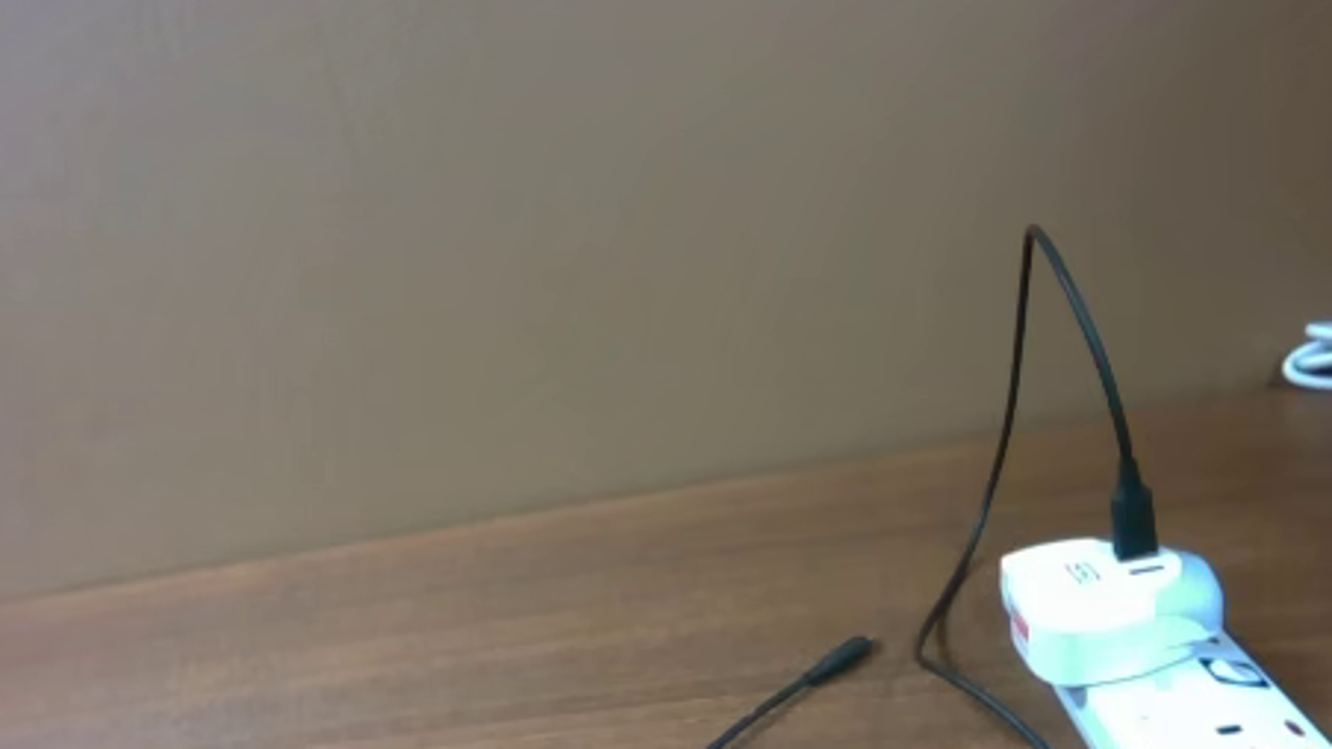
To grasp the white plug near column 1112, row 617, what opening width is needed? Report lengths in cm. 4.8 cm
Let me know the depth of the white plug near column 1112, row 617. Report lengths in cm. 32.9 cm
